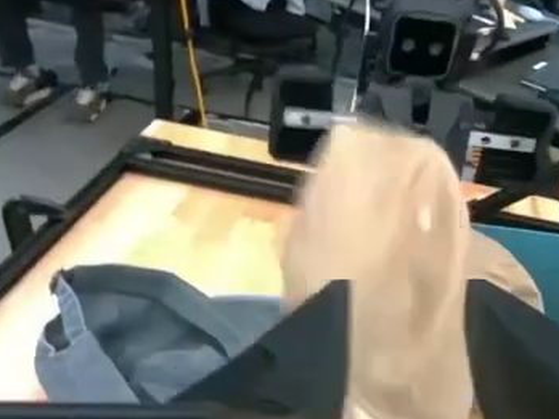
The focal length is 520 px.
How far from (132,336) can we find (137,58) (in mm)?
3124

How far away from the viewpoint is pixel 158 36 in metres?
2.370

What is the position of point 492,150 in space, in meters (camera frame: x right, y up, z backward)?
(0.150, 0.042, -0.349)

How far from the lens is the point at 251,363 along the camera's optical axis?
2.69 inches

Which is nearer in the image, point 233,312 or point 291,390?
point 291,390

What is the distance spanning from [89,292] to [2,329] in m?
0.114

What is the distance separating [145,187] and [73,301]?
36.2cm

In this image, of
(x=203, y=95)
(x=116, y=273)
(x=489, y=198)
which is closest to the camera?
(x=116, y=273)

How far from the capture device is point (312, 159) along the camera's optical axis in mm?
369

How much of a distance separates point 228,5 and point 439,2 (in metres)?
3.003

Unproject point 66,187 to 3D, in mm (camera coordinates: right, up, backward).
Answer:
(-898, 96, -2401)

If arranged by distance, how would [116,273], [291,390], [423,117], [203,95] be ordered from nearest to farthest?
[291,390]
[423,117]
[116,273]
[203,95]

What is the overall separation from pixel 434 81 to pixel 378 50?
4.6 centimetres

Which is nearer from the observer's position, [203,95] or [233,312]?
[233,312]

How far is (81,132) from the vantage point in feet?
9.178

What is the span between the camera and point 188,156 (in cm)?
87.9

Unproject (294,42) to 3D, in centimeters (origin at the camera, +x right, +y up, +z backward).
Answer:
(10.7, 104.1, -327.0)

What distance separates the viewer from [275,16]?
10.510ft

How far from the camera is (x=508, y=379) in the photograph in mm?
76

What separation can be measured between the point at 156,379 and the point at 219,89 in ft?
9.406

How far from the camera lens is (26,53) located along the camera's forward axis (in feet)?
9.716

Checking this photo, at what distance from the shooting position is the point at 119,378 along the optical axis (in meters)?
0.434

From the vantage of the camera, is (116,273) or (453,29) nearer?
(453,29)
